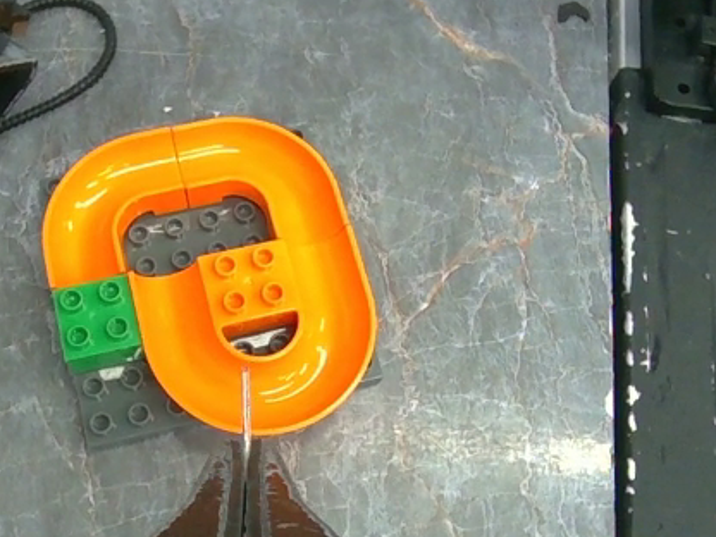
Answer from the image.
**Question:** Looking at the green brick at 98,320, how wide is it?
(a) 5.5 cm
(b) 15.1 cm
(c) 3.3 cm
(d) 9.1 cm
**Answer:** c

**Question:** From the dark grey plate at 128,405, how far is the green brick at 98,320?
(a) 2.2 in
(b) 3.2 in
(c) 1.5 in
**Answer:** c

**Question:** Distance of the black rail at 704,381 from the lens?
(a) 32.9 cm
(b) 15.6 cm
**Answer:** a

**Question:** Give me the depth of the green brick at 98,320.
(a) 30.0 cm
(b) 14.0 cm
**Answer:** a

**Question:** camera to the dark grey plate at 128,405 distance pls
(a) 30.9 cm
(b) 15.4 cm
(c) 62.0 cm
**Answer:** a

